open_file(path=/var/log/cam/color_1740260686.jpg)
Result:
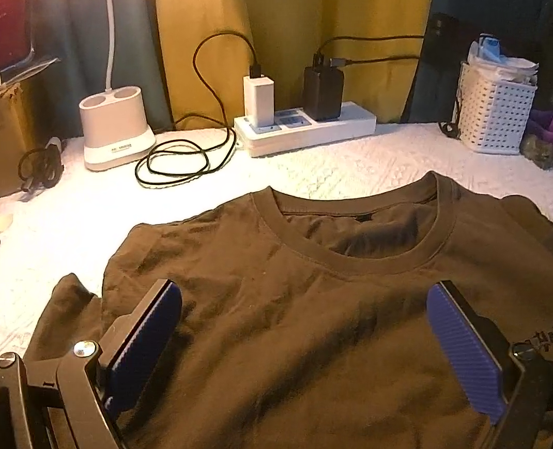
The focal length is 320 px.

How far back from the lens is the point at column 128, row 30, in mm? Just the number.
314
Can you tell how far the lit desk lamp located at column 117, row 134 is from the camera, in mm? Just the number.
376
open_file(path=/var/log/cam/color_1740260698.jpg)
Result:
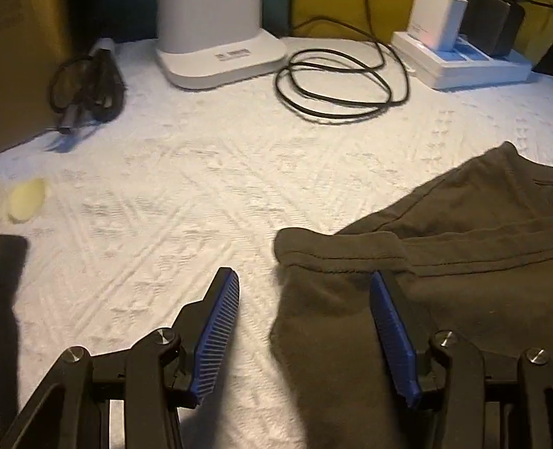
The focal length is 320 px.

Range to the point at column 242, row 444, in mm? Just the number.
98
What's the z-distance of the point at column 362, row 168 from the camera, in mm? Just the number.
176
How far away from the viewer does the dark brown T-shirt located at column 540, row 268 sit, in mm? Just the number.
129
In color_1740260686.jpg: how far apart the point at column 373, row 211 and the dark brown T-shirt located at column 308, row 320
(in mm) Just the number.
132
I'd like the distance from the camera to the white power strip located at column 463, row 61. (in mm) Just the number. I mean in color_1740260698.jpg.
222
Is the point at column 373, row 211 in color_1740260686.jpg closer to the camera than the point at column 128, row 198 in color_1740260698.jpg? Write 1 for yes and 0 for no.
0
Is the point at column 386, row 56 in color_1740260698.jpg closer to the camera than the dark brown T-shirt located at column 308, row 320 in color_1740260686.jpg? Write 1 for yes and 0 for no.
0
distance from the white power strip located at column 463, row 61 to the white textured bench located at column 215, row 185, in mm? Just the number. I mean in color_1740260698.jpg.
241
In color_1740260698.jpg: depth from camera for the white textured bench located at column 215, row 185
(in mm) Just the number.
165
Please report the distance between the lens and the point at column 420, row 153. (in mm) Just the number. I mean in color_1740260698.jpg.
186
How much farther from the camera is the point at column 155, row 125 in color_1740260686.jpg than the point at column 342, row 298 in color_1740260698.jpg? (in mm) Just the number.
306
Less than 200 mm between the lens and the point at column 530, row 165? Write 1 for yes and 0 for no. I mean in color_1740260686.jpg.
0
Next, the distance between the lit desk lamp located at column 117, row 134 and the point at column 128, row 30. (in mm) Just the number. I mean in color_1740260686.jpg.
137
